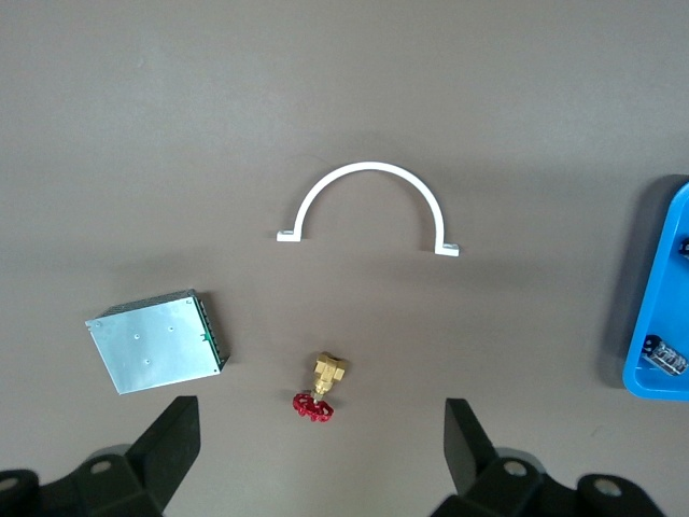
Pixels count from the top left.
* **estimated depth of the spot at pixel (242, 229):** 47.3 centimeters
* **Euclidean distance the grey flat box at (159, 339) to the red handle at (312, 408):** 19.4 centimeters
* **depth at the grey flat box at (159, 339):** 47.2 centimeters
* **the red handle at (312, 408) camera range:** 49.9 centimeters
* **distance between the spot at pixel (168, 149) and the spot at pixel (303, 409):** 33.1 centimeters
